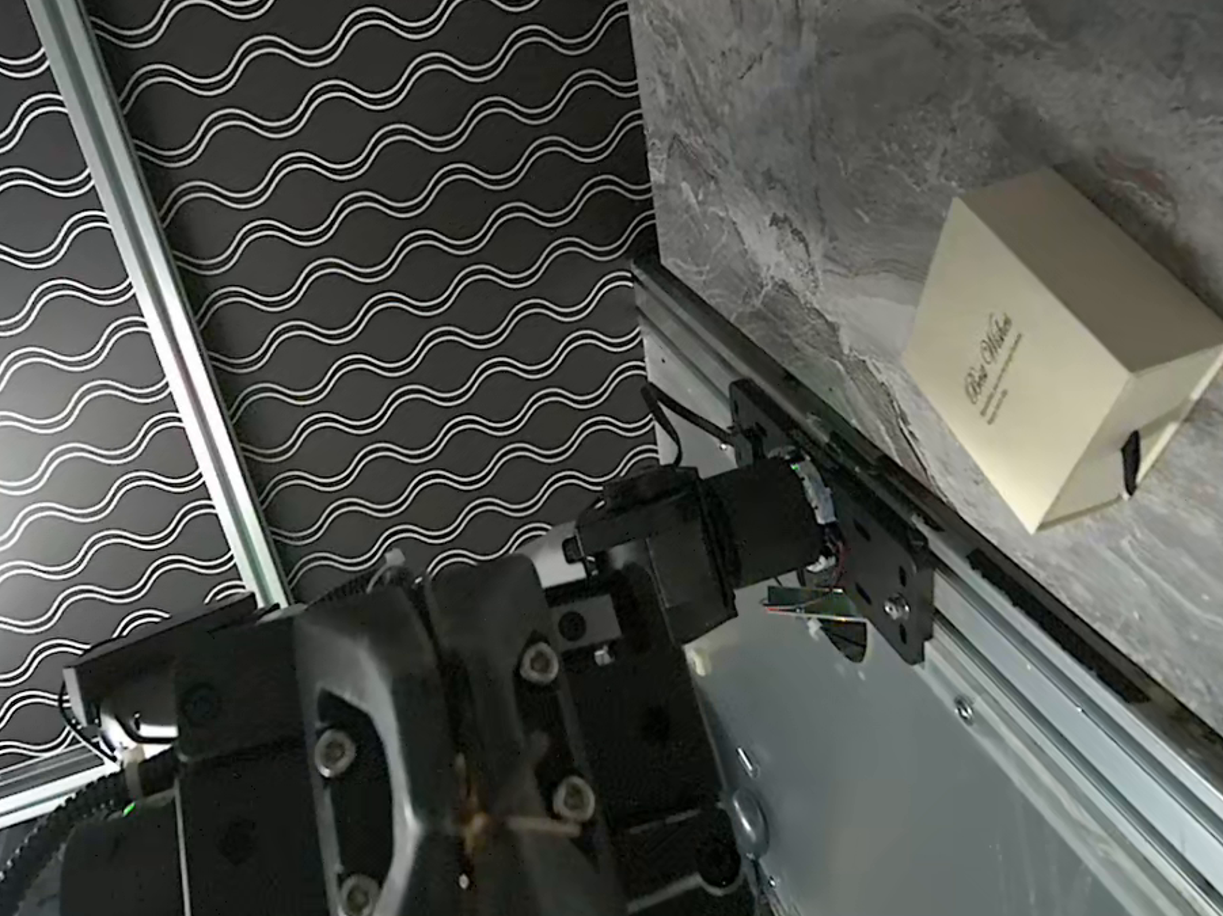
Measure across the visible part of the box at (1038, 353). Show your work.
Actual size: about 8.1 cm
Edge pixels: (960, 441), (1135, 244)
Size in the image = sqrt((1135 - 960)^2 + (441 - 244)^2) = 264 px
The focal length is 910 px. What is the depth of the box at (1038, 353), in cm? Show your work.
Depth = focal length * actual size / size in the image = 910 * 8.1 / 264 = 27.9 cm
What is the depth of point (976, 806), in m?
0.457
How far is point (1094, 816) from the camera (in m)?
0.364
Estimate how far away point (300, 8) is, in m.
0.666
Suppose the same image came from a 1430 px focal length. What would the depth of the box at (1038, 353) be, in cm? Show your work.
Depth = focal length * actual size / size in the image = 1430 * 8.1 / 264 = 43.9 cm
